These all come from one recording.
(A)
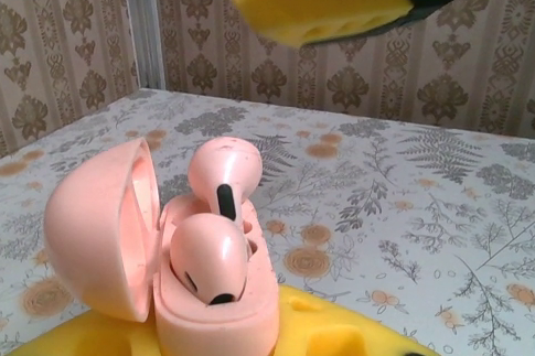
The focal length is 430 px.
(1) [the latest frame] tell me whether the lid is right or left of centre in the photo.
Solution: left
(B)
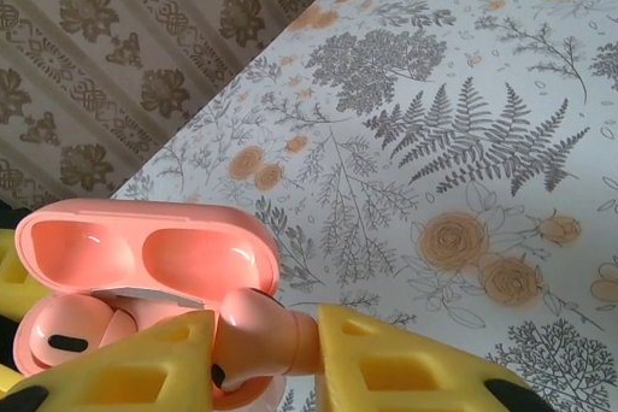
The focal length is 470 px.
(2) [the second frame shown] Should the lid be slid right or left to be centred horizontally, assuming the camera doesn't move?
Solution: right
